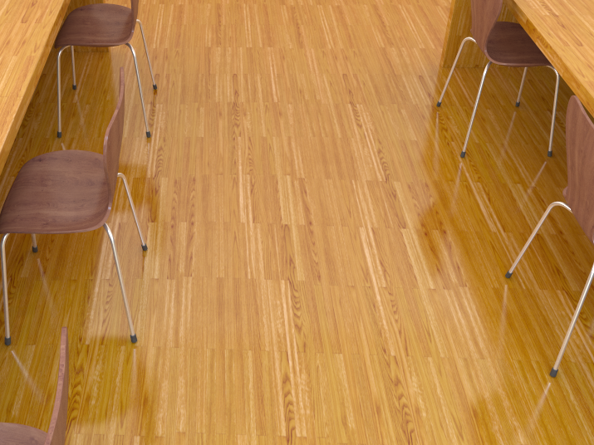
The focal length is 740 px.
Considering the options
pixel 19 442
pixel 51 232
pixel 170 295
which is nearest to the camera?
pixel 19 442

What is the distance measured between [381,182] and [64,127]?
1.33m

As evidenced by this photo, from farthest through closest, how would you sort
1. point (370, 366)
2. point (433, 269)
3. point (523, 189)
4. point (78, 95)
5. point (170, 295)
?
point (78, 95) → point (523, 189) → point (433, 269) → point (170, 295) → point (370, 366)

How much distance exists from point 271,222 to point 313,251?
21cm

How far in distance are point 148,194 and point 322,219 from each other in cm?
65

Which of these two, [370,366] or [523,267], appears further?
[523,267]

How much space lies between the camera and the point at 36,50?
224 centimetres

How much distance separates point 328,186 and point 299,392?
981 millimetres

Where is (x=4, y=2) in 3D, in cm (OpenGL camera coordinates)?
(-101, 76, -251)

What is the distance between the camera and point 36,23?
94.0 inches

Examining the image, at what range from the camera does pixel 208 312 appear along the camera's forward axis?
224cm

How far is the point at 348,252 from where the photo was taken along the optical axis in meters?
2.50

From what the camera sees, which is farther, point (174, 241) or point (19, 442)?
point (174, 241)

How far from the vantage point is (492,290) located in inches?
94.1

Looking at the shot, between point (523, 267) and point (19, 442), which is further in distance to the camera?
point (523, 267)

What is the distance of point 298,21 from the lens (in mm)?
3982

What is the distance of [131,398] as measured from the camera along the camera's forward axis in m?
1.98

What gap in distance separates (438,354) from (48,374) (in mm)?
1108

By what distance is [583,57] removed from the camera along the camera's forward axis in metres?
2.37

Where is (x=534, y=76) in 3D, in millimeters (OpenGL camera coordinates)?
(1143, 703, -3589)

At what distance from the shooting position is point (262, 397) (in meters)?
2.00

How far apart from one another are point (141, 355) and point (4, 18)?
1.22m

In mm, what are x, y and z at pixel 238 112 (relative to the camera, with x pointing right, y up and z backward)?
(-257, 478, -3188)
